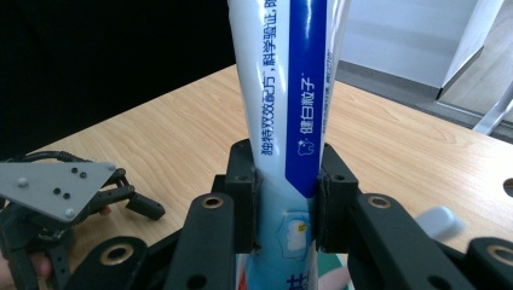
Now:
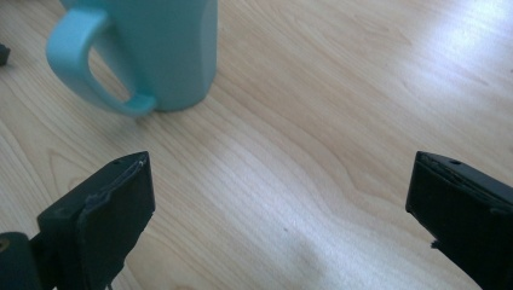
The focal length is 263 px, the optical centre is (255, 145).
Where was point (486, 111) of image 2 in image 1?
out of view
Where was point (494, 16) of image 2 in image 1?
out of view
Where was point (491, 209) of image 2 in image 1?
on the gripper
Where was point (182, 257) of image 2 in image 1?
out of view
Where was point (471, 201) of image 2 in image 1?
on the gripper
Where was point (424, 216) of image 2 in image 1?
on the gripper
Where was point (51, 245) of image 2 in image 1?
on the gripper
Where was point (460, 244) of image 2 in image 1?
on the gripper
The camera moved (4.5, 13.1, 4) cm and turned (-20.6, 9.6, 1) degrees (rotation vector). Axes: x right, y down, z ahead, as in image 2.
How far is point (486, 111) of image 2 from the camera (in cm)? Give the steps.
Match in image 1: out of view, so can't triangulate
Estimated depth ≈ 21.3 cm
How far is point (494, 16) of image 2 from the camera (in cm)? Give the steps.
Match in image 1: out of view, so can't triangulate
Estimated depth ≈ 27.0 cm
